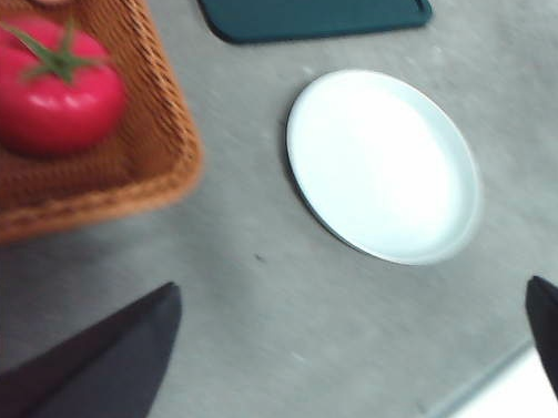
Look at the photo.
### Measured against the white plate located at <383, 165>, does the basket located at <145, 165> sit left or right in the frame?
left

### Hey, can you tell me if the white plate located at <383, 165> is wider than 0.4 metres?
no

